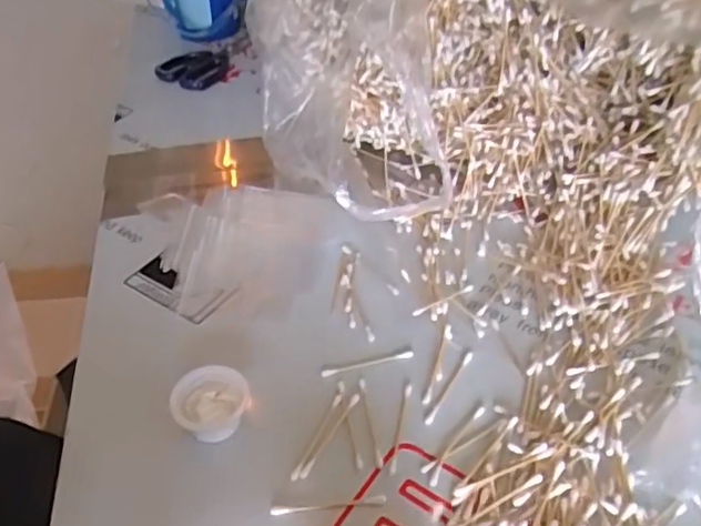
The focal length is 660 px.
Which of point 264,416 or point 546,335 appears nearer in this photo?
point 264,416

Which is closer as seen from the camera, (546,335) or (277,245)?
(546,335)

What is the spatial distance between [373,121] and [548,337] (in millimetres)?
270

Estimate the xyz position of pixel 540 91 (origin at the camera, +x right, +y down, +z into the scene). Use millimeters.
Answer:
(167, -151, 590)

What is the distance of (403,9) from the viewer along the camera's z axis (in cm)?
61.6

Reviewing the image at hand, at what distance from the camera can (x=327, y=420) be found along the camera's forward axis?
0.467 meters

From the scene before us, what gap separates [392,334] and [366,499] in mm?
140

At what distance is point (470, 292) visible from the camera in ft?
1.827

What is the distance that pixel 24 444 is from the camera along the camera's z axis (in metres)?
0.442

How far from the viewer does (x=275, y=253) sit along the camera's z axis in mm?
589

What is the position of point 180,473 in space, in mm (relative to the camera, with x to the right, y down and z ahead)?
(-115, 142, 439)

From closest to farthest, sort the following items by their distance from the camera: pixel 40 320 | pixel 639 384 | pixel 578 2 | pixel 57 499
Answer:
1. pixel 57 499
2. pixel 639 384
3. pixel 578 2
4. pixel 40 320

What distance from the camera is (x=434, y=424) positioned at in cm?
46.5

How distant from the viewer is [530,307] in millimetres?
547

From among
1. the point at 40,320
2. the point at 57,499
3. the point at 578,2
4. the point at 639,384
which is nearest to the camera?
the point at 57,499

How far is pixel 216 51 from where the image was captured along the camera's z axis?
2.949 feet

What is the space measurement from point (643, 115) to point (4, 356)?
90.9cm

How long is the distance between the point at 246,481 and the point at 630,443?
0.833 feet

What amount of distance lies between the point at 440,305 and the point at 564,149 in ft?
0.618

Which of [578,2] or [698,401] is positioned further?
[578,2]

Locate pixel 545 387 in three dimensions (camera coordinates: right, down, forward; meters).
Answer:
(0.140, 0.090, 0.482)

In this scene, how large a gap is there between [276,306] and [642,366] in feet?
0.934

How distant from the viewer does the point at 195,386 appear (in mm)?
459
